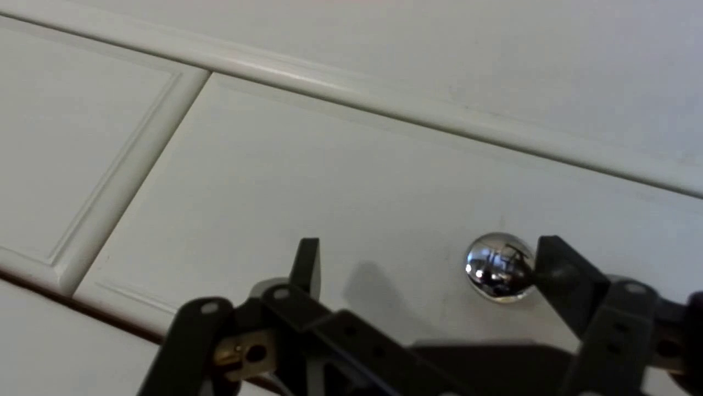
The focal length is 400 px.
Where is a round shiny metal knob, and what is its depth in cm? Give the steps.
Pixel: (498, 263)
Edges: (499, 232), (499, 302)
Apparent span = 302 - 232 = 70 px
Actual span ≈ 2.9 cm
Depth = focal length * actual span / apparent span = 400 * 2.9 / 70 = 16.6 cm
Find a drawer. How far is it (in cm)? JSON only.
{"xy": [96, 98], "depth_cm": 23.8}
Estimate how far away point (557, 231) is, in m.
0.193
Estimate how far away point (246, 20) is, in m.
0.255
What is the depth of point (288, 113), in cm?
22.8
